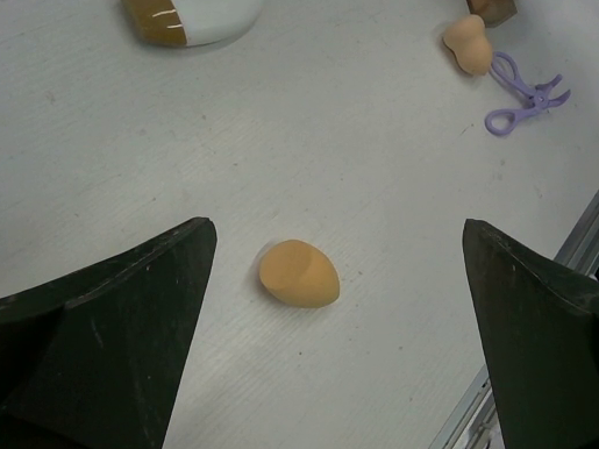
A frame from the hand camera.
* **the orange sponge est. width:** 51 mm
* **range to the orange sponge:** 283 mm
